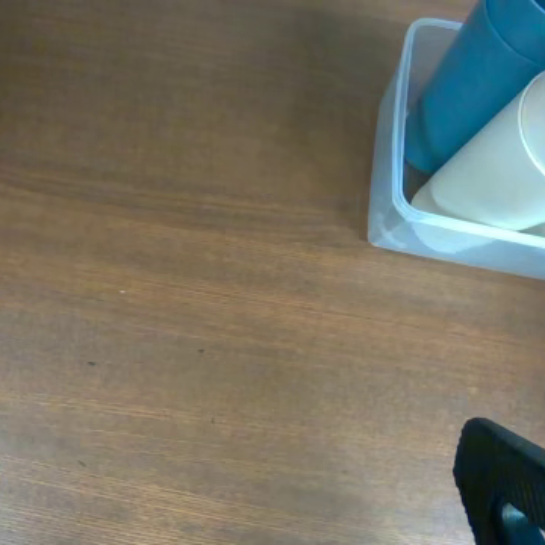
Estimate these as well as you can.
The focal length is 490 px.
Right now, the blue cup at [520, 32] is 33 centimeters from the gripper tips.
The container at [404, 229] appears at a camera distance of 39 centimeters.
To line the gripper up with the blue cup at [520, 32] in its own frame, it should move 18 centimeters to the right and 7 centimeters up.
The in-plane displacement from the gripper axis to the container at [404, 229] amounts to 14 centimeters to the right and 7 centimeters down.
